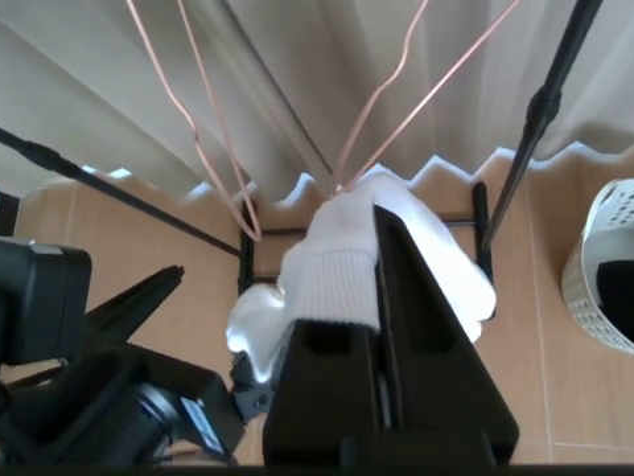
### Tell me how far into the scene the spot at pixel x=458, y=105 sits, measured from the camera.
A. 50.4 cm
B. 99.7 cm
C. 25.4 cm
B. 99.7 cm

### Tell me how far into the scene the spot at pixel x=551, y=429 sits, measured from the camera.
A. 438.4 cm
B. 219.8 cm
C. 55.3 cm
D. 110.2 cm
D. 110.2 cm

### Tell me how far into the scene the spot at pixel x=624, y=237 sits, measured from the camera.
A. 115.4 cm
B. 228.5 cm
A. 115.4 cm

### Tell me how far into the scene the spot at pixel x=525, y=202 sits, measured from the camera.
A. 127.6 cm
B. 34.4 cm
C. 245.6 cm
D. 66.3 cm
A. 127.6 cm

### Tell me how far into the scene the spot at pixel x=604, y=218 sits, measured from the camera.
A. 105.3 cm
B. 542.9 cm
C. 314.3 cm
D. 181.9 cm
A. 105.3 cm

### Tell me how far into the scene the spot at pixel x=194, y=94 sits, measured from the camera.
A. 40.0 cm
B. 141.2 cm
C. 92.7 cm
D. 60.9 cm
C. 92.7 cm

